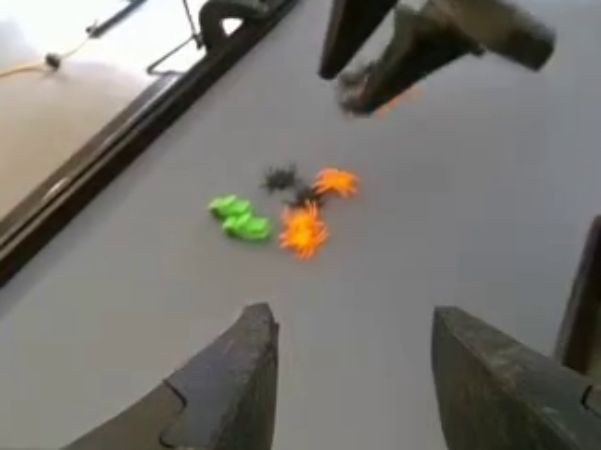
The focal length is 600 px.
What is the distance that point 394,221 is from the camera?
0.406m

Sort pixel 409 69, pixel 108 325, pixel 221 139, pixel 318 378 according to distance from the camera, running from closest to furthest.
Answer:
pixel 318 378 < pixel 409 69 < pixel 108 325 < pixel 221 139

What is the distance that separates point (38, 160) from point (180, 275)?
1982 mm

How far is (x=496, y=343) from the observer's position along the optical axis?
87 mm

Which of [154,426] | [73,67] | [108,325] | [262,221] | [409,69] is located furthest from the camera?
[73,67]

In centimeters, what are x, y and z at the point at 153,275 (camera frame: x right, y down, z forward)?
(-10.1, 3.4, 40.6)

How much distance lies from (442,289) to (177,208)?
208mm

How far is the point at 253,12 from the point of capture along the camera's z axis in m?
0.629

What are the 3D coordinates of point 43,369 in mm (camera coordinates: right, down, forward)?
(-158, 89, 361)

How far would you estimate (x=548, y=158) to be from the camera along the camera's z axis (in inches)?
16.88

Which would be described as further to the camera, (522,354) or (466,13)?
(466,13)

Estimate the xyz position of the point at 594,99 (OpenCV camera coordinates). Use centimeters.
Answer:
(22.5, -9.7, 46.8)

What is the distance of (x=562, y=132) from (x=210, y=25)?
0.386 metres

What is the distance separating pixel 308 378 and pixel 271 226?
0.418 feet

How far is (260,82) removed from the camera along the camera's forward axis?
56.9 centimetres

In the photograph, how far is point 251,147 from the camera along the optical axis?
49.7 cm

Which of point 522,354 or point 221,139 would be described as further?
point 221,139

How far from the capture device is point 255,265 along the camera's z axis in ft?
1.305

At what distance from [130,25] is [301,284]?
278.2 centimetres

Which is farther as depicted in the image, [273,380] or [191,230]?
[191,230]

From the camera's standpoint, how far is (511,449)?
0.241ft

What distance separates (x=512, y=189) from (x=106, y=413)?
29.5cm

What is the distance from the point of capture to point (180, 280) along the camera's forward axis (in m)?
0.399
